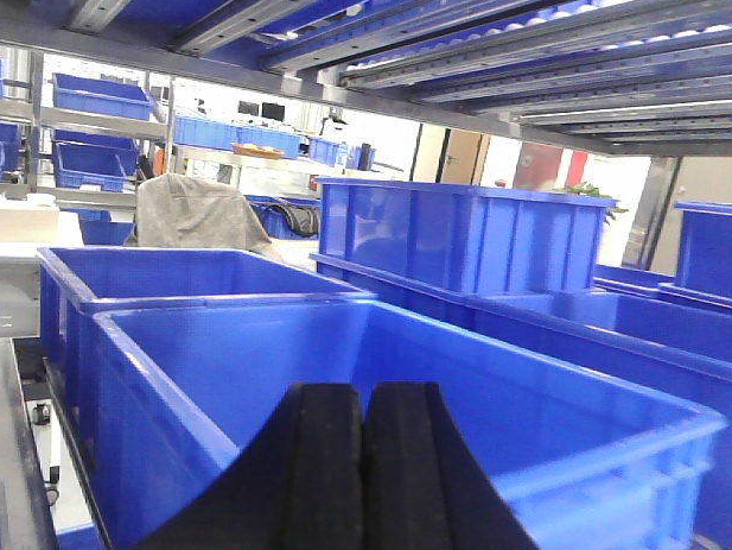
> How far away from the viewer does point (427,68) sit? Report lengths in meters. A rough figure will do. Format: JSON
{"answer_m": 0.87}
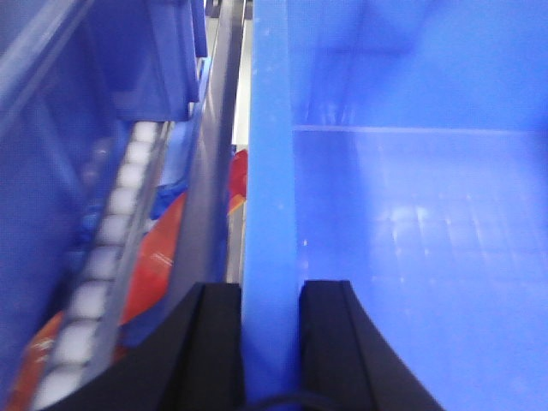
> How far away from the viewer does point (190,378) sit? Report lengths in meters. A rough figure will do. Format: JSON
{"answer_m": 0.08}
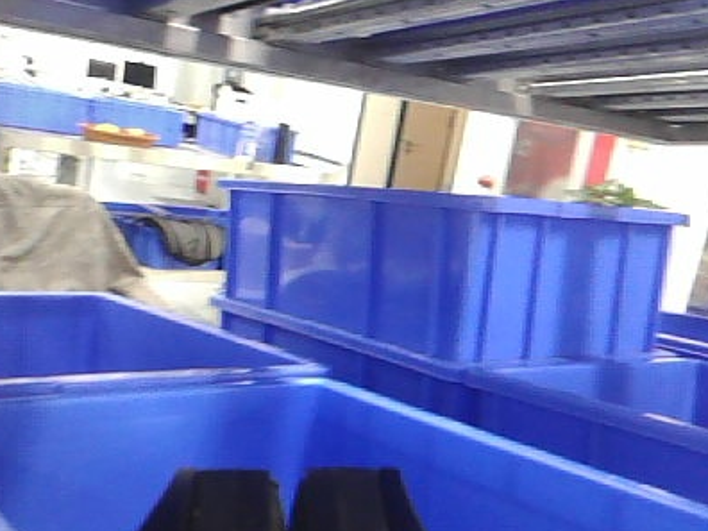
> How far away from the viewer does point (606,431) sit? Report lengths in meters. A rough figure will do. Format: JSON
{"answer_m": 0.68}
